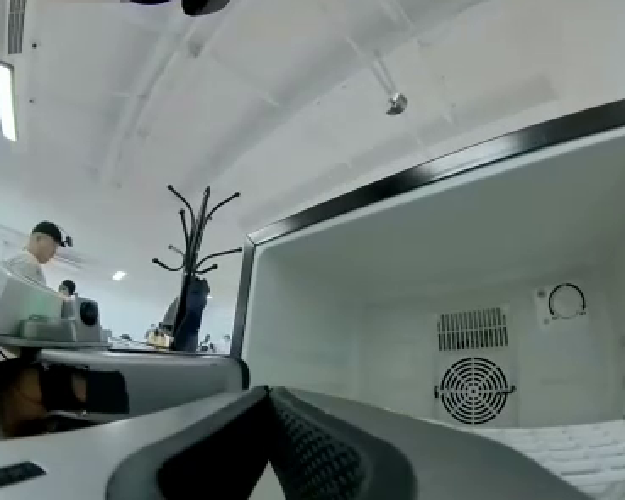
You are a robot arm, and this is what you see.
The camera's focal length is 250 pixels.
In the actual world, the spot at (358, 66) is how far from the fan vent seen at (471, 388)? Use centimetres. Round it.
326 cm

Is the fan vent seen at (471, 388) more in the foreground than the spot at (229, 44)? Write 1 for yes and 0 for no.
1

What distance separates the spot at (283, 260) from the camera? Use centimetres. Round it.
35 cm

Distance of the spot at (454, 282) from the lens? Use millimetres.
372 mm

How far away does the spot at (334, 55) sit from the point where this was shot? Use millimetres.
2502 mm

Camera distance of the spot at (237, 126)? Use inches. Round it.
132 in

